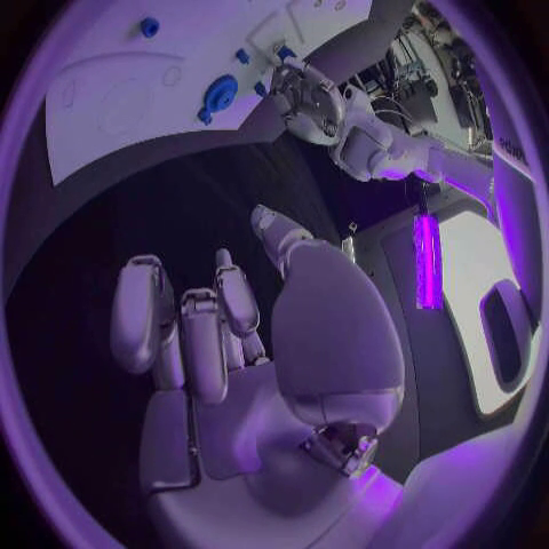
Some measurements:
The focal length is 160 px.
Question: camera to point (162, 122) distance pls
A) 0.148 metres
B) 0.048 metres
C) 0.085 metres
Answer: A

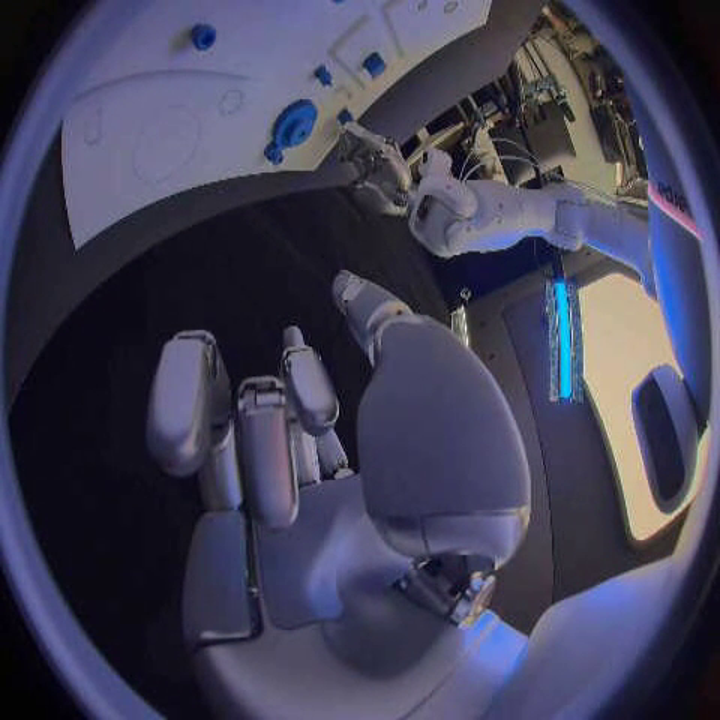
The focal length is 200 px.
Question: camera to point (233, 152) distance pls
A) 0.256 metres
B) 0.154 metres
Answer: B

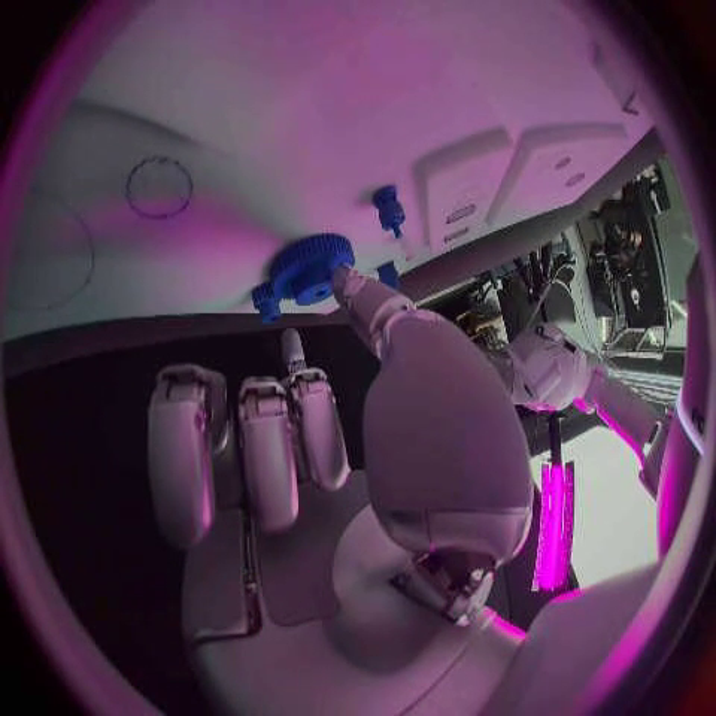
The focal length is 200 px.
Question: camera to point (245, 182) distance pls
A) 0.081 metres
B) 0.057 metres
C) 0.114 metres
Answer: B

